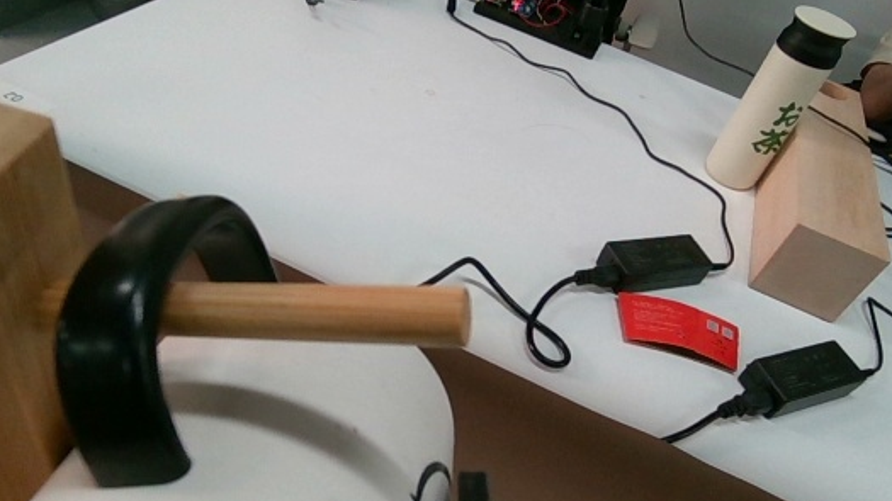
nearest pick (the cup, the bottle) - the cup
the bottle_width - 6.7 cm
